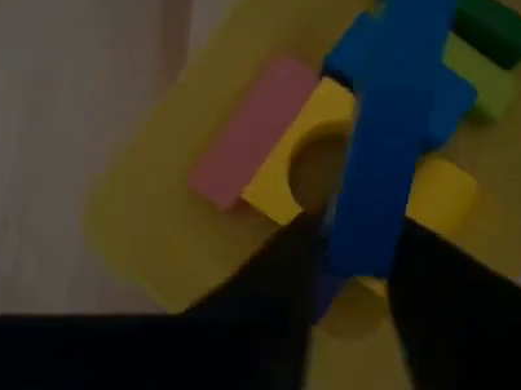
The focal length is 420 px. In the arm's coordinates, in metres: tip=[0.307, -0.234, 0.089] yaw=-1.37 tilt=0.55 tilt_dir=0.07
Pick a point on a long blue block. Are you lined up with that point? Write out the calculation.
Long blue block: pixel (387, 119)
Where the gripper would land: (353, 234)
Error right in the picture ≈ 0.002 m
Error up in the picture ≈ 0.022 m
Picture right, in the arm's axes = (cos(yaw), sin(yaw)) = (cos(-1.37), sin(-1.37)) = (0.199, -0.980)
Picture up, in the arm's axes = (-sin(yaw), cos(yaw)) = (0.980, 0.199)
Move = error right × picture right + error up × picture up = 0.002 × (0.199, -0.980) + 0.022 × (0.980, 0.199) = (0.022, 0.002) m
New position = tip + move = (0.307, -0.234) + (0.022, 0.002) = (0.329, -0.232) m
Distance to move = √(0.022² + 0.002²) = 0.022 m
Lined up (within 0.02 m)? 0.022 ≥ 0.02, so no
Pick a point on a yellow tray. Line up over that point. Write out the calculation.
Yellow tray: pixel (157, 222)
Where the gripper would land: (353, 234)
Error right in the picture ≈ -0.076 m
Error up in the picture ≈ 0.007 m
Picture right, in the arm's axes = (cos(yaw), sin(yaw)) = (cos(-1.37), sin(-1.37)) = (0.199, -0.980)
Picture up, in the arm's axes = (-sin(yaw), cos(yaw)) = (0.980, 0.199)
Move = error right × picture right + error up × picture up = -0.076 × (0.199, -0.980) + 0.007 × (0.980, 0.199) = (-0.008, 0.076) m
New position = tip + move = (0.307, -0.234) + (-0.008, 0.076) = (0.299, -0.158) m
Distance to move = √((-0.008)² + 0.076²) = 0.076 m
Lined up to begin with (within 0.02 m)? 0.076 ≥ 0.02, so no
